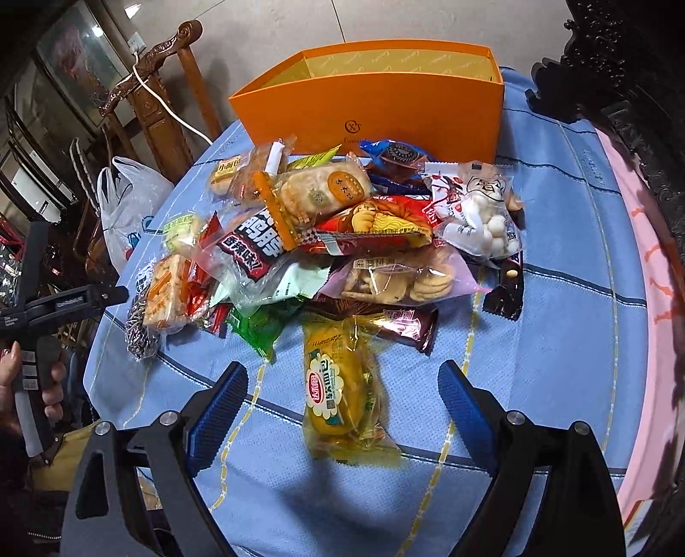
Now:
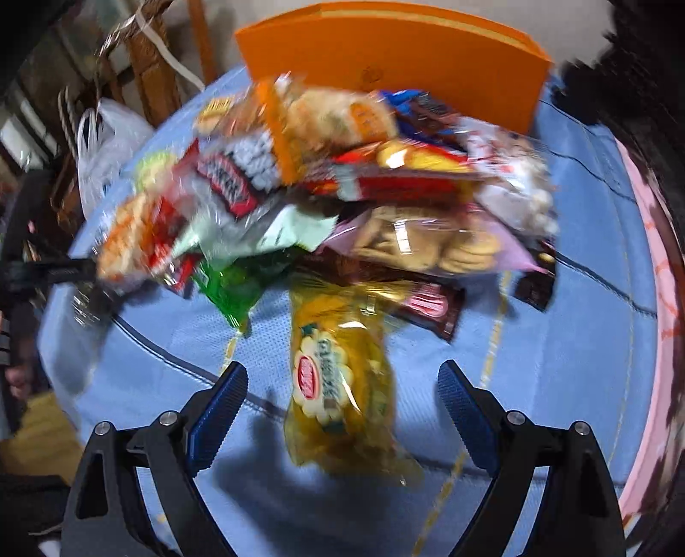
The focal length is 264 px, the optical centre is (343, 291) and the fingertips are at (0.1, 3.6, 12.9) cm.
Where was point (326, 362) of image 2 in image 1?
[326, 375]
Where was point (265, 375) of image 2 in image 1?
[288, 391]
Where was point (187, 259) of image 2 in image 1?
[220, 307]
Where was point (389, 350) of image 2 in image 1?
[380, 365]
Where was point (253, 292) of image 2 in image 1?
[275, 329]
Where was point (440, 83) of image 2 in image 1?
[411, 126]
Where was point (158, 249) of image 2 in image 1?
[195, 300]
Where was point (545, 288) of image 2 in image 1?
[514, 299]
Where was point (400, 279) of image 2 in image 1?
[382, 310]
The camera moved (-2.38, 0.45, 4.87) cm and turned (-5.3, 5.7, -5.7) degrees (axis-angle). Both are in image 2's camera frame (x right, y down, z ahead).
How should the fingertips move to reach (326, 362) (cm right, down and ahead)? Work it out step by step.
Same point in image 1: (326, 375)
Lens distortion: small
Without the rotation = (326, 375) rotated by (5.3, -5.7, 5.7) degrees = (293, 346)
Shift in x = 293 - 326 = -33 px
Pixels from centre = 293 - 343 = -50 px
Depth = (focal length * move right - pixels from centre * move ahead) / shift = (264 * (-2.38) - (-50) * 4.87) / (-33) = (-628.32 - (-243.5)) / (-33) = -384.82 / (-33) = 11.7 cm
Right of the camera = (x - centre x) * depth / focal length = (326 - 343) * 11.7 / 264 = -0.8 cm
Down from the camera = (y - centre y) * depth / focal length = (362 - 291) * 11.7 / 264 = 3.1 cm
From the fingertips = (right, down, depth) - fingertips = (-0.8, 3.1, 11.7) - (0.1, 3.6, 12.9) = (-0.9, -0.5, -1.2) cm
If I closed now, would that point be between the fingertips? yes
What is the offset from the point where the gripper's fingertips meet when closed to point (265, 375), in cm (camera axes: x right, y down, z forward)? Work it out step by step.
Same point in image 1: (288, 391)
Lens distortion: too large to triangulate
Depth by eye ≈ 15.6 cm
Right of the camera ≈ -5.0 cm
Down from the camera ≈ 5.3 cm
From the fingertips = (right, down, depth) - fingertips = (-5.0, 5.3, 15.6) - (0.1, 3.6, 12.9) = (-5.1, 1.7, 2.7) cm
If I closed now, would that point be between the fingertips? no
